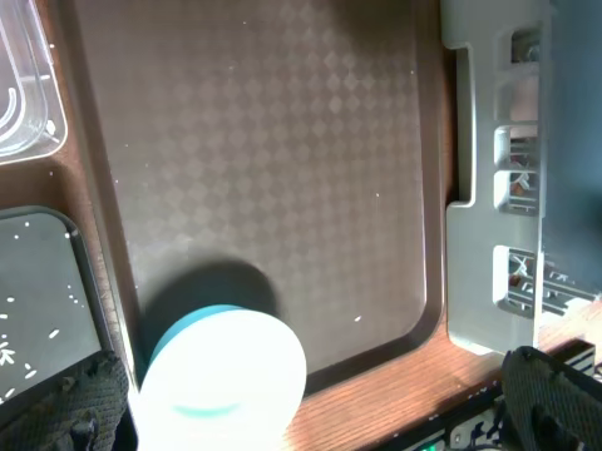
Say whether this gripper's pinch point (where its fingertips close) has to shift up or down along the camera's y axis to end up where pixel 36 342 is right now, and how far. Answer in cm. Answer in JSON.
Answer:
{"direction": "down", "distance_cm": 4.4}

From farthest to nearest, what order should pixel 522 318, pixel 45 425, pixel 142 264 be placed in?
pixel 522 318, pixel 142 264, pixel 45 425

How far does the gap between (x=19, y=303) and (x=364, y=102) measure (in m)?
0.300

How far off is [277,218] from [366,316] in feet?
0.454

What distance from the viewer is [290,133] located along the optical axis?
1.084 feet

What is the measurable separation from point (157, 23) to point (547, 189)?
32.8cm

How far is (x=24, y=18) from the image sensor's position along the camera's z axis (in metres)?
0.237

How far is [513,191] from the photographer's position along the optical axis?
36.6 cm

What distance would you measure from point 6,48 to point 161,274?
0.167m

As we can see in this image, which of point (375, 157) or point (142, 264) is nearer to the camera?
point (142, 264)

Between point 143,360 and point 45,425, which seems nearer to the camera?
point 45,425

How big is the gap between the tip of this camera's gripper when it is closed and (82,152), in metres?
0.235

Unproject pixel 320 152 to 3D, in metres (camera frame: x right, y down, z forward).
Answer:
(0.017, -0.062, 0.346)

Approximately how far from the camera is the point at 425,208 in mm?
406

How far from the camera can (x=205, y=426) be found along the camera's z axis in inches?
12.76

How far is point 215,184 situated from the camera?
0.309 meters

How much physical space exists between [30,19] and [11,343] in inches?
7.90

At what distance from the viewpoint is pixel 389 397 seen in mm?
427

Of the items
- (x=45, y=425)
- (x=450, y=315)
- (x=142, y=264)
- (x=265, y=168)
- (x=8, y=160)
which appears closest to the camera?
(x=45, y=425)

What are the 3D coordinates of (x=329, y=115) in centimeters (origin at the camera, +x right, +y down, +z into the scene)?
(2.4, -9.3, 34.4)

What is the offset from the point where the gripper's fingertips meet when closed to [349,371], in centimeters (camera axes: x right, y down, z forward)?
(4.5, 10.8, 29.8)

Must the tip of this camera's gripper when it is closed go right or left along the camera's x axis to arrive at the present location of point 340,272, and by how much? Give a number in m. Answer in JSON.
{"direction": "right", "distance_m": 0.035}

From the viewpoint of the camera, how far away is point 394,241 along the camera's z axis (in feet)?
1.298

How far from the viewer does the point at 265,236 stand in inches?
13.17

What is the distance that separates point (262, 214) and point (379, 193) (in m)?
0.117

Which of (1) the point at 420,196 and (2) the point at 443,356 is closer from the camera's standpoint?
(1) the point at 420,196

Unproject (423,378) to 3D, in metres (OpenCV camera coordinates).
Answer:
(0.136, 0.170, 0.447)
